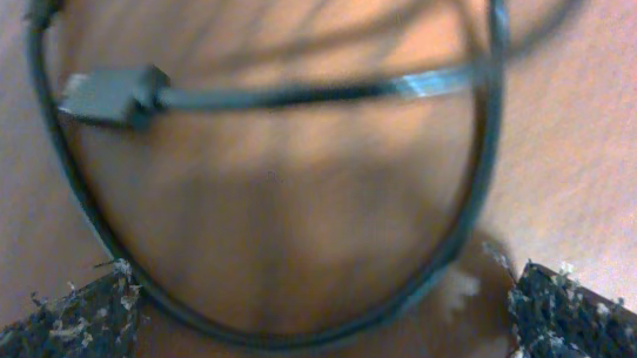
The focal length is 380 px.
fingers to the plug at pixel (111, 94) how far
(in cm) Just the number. 7.9
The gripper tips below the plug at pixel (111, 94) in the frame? yes
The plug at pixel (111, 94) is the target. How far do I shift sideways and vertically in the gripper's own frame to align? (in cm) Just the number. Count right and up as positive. -5.6, 4.6
